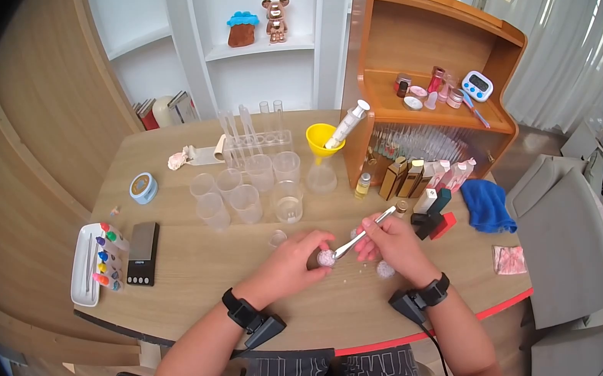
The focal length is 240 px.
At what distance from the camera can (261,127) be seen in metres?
0.44

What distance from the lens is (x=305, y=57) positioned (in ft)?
3.96

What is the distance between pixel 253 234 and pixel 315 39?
43.41 inches

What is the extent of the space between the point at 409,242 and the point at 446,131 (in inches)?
14.06

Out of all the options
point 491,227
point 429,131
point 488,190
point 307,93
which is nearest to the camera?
point 491,227

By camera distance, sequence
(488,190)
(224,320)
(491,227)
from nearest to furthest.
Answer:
(224,320) → (491,227) → (488,190)

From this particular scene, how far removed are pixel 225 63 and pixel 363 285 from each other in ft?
4.70

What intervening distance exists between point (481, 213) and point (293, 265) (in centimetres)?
41.9

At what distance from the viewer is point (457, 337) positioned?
25.7cm

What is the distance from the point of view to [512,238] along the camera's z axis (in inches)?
15.38

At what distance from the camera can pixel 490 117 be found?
36.4 centimetres

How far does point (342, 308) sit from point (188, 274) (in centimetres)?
28.9

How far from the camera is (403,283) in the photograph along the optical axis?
369 millimetres

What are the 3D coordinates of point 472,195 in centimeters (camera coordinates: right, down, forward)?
(38.8, 1.3, 43.4)

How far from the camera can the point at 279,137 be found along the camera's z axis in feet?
1.51

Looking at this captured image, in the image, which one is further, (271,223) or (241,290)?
(271,223)

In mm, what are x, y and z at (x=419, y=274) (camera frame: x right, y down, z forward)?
(174, 128, 301)

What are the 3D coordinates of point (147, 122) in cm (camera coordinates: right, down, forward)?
(-105.6, -44.8, 131.6)

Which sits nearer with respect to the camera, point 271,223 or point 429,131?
point 271,223

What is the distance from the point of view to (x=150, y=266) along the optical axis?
0.38 m

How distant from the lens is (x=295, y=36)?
3.640 feet

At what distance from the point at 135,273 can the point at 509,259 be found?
81.0 cm

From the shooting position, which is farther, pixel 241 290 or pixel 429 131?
pixel 429 131
